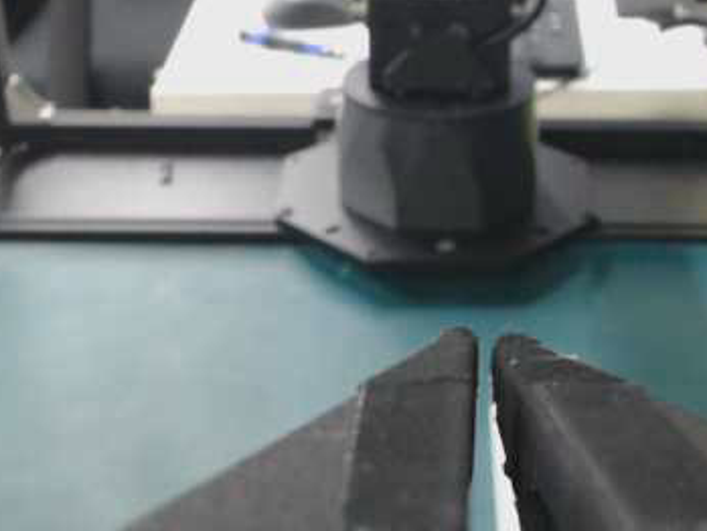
The z-distance from the camera to point [529, 428] is 10 cm.
Relative to the camera, point [154, 134] sits at a depth of 99 cm.
In this image, the depth of point [118, 144] is roughly 99 cm.
